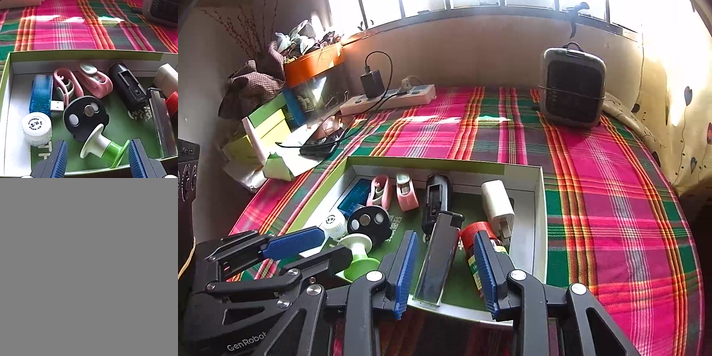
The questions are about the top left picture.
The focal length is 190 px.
Operator: How wide is the black cylindrical casing @ 127,90, so I know how far to open the claw? (Unit: centimetres) Tell me briefly.
Robot: About 2.8 cm across.
Operator: how big is the black cylindrical casing @ 127,90 lengthwise
(Unit: centimetres) Tell me briefly.
Robot: Approximately 6.4 cm.
Operator: If I drew a straight line from the white round screw cap @ 36,129 to the translucent blue USB stick @ 42,94, how long would it be? (Unit: centimetres) Tell me briefly.
Robot: Around 4.5 cm, point to point.
Operator: which one is more distant the white round screw cap @ 36,129 or the black cylindrical casing @ 127,90
Tell me briefly.
Robot: The black cylindrical casing, I'd say.
